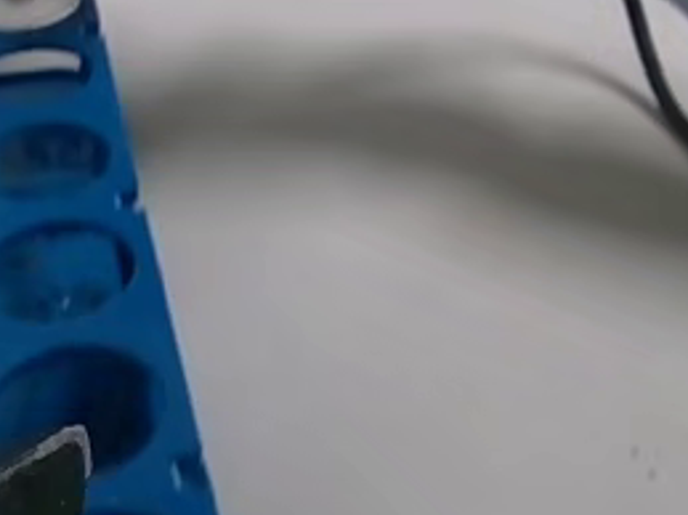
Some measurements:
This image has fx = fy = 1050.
<question>Is the surface at (x=25, y=19) or is the surface at (x=1, y=301) the farther one from the camera?</question>
<answer>The surface at (x=25, y=19)</answer>
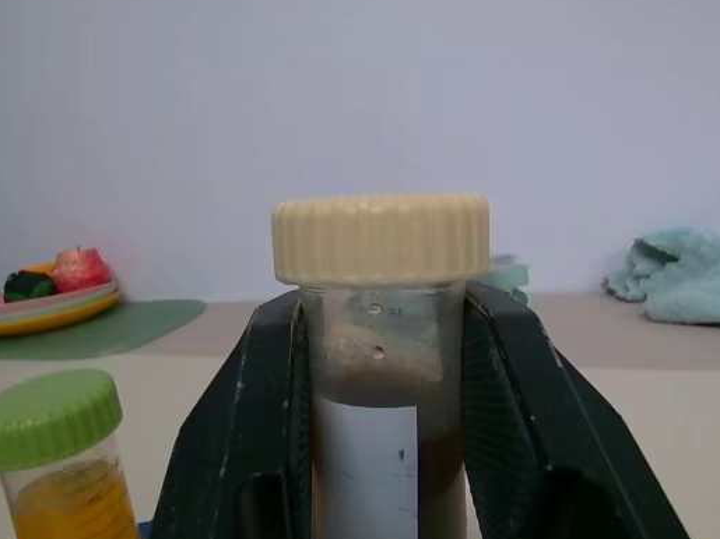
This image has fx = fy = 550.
<question>Is the surface at (x=379, y=367) or is the surface at (x=63, y=250) the farther one from the camera?</question>
<answer>The surface at (x=63, y=250)</answer>
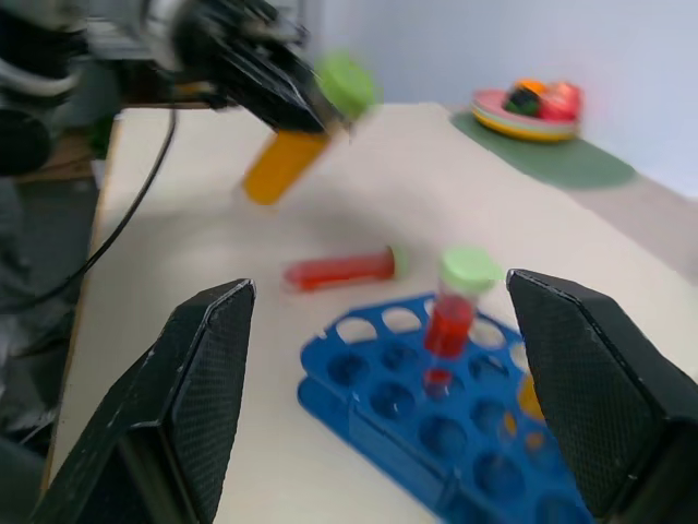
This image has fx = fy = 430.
<question>Is the surface at (x=534, y=127) or is the surface at (x=293, y=277) the farther one from the camera?</question>
<answer>The surface at (x=534, y=127)</answer>
